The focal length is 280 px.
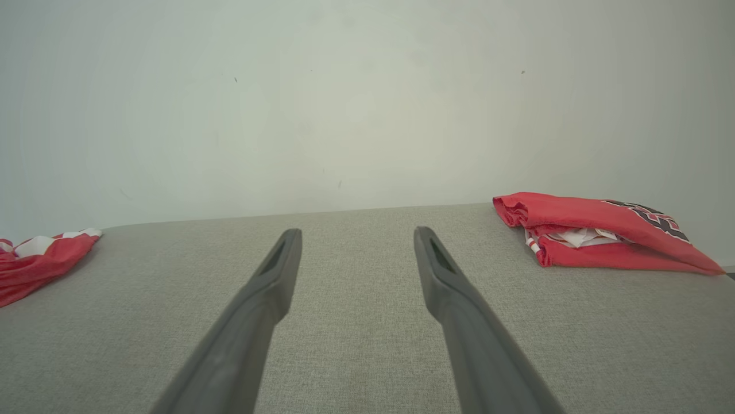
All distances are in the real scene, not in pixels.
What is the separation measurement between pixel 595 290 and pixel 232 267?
0.41 metres

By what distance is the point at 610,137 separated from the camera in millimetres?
558

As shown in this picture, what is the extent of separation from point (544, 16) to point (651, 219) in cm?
40.5

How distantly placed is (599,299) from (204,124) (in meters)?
0.76

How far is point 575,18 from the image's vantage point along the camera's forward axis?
0.48 meters

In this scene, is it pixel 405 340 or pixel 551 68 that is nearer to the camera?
pixel 405 340

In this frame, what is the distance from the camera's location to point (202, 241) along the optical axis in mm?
439

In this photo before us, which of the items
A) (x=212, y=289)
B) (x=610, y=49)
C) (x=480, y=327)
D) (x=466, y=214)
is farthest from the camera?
(x=610, y=49)

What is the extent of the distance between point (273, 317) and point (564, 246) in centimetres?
33.8

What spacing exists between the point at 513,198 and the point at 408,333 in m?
0.26

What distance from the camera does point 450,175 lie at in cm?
62.4

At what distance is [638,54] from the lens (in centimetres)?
49.5

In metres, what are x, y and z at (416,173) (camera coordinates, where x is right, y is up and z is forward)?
(0.107, 0.119, 0.631)

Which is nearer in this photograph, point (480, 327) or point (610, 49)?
point (480, 327)

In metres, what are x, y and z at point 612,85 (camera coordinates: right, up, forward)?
(0.471, 0.271, 0.521)

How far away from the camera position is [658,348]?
0.702ft

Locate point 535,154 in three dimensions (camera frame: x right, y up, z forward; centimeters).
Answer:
(35.4, 15.2, 58.9)

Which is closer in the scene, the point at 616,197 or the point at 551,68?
the point at 551,68

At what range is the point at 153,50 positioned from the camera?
0.57 meters

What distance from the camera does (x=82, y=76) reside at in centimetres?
61.0

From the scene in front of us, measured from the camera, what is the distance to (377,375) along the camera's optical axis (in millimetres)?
220

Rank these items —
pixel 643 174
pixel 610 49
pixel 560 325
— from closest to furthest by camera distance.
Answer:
pixel 560 325 < pixel 610 49 < pixel 643 174

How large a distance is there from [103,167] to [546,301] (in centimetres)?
99.7
